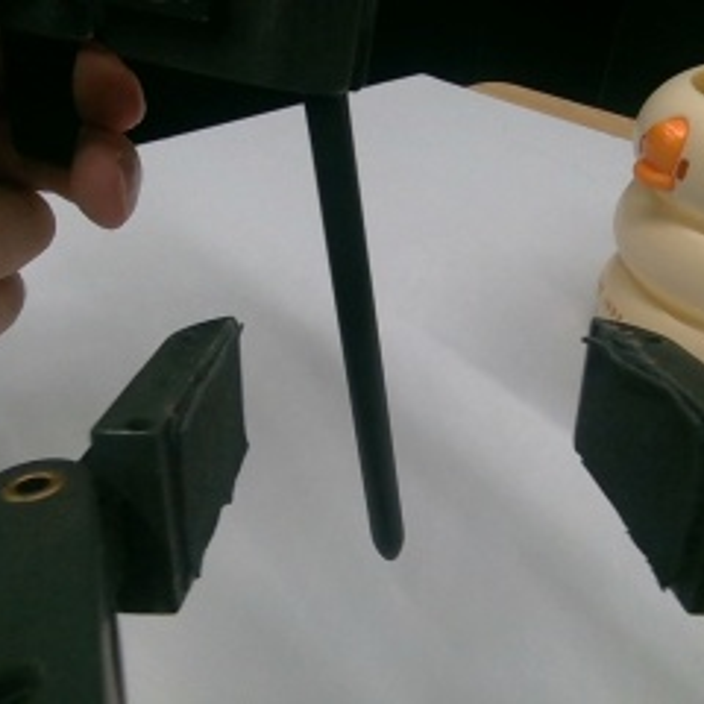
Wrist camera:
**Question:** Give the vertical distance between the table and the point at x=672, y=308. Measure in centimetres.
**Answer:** 3.5 cm.

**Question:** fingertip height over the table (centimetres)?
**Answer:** 8.3 cm.

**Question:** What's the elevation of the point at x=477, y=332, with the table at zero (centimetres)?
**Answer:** 0.0 cm.

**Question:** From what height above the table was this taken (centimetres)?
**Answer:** 15.7 cm.

